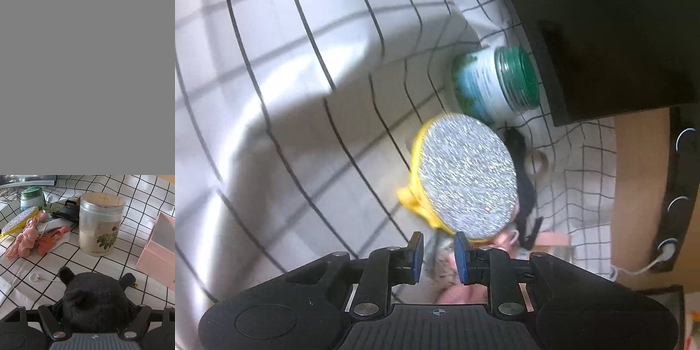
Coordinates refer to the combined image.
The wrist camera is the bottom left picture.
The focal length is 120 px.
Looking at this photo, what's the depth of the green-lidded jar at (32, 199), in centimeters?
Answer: Maybe 28.4 centimeters.
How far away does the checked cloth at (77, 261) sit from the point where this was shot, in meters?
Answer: 0.215 meters.
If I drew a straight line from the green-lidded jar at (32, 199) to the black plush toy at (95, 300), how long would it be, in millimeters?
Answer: About 329 millimeters.
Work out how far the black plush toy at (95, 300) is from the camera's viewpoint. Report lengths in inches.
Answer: It's 3.6 inches away.
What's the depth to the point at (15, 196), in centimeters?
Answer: It's about 40.4 centimeters away.
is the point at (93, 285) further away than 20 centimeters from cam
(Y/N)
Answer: N
